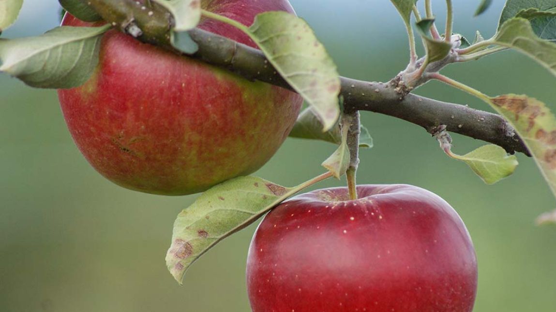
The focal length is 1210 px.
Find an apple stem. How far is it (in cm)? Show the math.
Position in the image: (353, 148)
Opposite edges: (352, 112), (352, 200)
Size in the image = 200 - 112 = 88 px
Actual size ≈ 2.9 cm
Distance from the camera = focal length × actual size / size in the image = 1210 × 2.9 / 88 = 39.9 cm
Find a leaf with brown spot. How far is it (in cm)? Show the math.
Position in the image: (221, 217)
Opposite edges: (166, 255), (316, 178)
Size in the image = √((316 - 166)² + (255 - 178)²) = 169 px
Actual size ≈ 5.4 cm
Distance from the camera = focal length × actual size / size in the image = 1210 × 5.4 / 169 = 38.7 cm
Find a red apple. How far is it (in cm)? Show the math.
Position in the image: (362, 278)
Opposite edges: (248, 293), (475, 263)
Size in the image = √((475 - 248)² + (293 - 263)²) = 229 px
Actual size ≈ 7.5 cm
Distance from the camera = focal length × actual size / size in the image = 1210 × 7.5 / 229 = 39.6 cm
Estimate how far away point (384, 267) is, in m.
0.390
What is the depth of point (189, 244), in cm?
38.9
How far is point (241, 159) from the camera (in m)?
0.390
